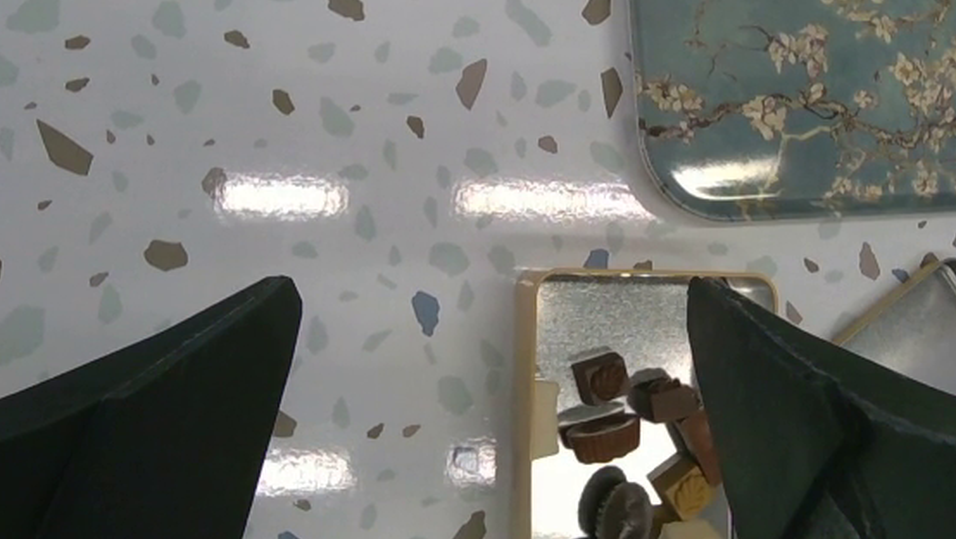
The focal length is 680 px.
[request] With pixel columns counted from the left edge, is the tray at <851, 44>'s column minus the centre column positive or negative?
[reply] Positive.
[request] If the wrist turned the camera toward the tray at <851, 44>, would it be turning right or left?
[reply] Right.
